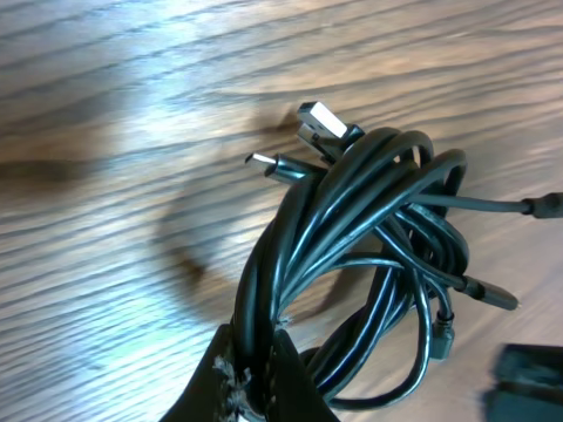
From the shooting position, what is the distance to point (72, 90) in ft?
0.338

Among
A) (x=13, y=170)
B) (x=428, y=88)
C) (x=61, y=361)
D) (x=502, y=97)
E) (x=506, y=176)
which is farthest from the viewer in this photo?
(x=506, y=176)

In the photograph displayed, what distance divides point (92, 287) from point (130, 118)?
0.056m

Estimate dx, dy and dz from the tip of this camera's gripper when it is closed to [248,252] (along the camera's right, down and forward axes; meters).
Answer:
(-0.007, -0.018, 0.052)

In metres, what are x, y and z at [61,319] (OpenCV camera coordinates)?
(-0.072, 0.035, 0.120)

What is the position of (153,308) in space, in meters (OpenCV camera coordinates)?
(-0.046, 0.035, 0.134)

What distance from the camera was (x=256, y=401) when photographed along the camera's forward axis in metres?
0.089

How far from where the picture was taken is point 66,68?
101 mm

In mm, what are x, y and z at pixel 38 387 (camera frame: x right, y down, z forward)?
(-82, 59, 122)

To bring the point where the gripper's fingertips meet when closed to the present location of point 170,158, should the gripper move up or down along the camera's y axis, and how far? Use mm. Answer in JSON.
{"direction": "up", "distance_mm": 51}

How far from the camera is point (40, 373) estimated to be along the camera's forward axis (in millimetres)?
122

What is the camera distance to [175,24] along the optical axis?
4.38 inches

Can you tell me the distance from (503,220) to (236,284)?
6.52 inches

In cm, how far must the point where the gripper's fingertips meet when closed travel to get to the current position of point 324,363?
6.0

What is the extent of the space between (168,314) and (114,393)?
0.117ft

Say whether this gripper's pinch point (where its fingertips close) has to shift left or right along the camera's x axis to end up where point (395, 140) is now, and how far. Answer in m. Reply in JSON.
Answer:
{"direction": "right", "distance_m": 0.040}

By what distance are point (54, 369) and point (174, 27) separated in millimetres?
118

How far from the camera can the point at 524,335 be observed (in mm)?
281

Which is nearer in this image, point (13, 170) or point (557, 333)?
point (13, 170)

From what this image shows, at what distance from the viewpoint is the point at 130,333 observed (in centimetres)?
13.3

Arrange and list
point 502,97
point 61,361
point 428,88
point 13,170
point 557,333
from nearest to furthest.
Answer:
point 13,170, point 61,361, point 428,88, point 502,97, point 557,333

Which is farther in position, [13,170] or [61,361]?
[61,361]

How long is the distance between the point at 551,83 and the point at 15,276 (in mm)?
259

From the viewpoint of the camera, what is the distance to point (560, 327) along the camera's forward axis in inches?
12.00

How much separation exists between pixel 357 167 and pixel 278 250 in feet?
0.110

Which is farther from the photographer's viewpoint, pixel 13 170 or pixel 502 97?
pixel 502 97

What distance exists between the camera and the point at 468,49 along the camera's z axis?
0.172 m
